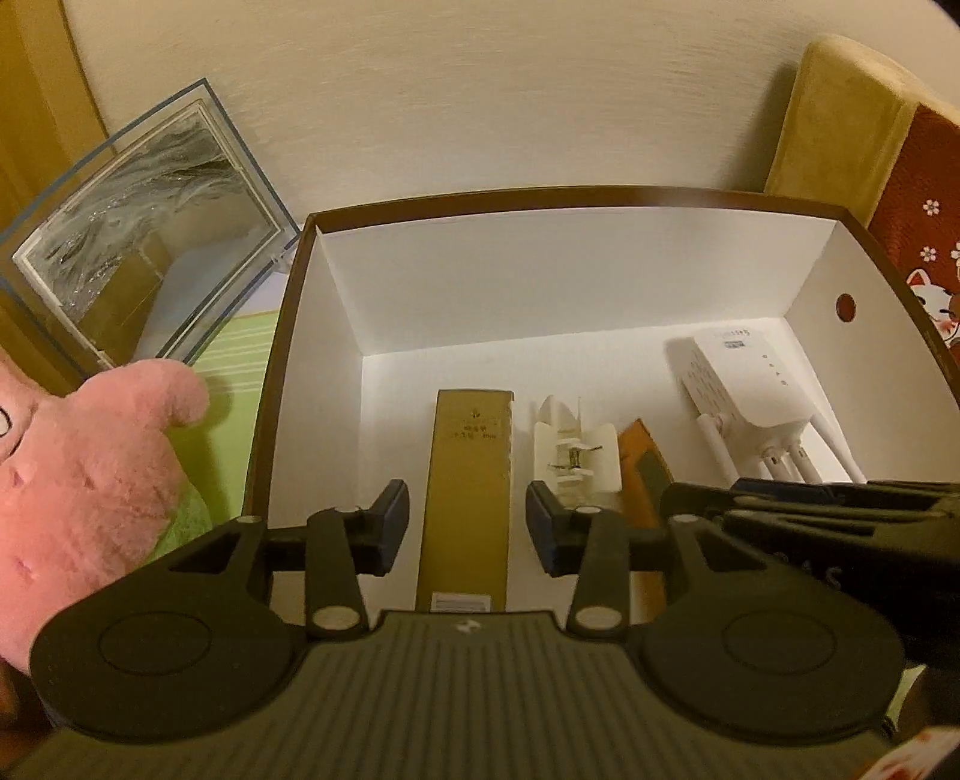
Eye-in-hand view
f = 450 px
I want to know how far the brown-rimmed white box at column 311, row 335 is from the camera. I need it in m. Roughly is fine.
0.20 meters

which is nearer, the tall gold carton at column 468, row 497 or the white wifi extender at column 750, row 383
the tall gold carton

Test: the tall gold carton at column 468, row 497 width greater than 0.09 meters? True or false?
false

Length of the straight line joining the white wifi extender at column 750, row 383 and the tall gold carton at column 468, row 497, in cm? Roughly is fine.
17 centimeters

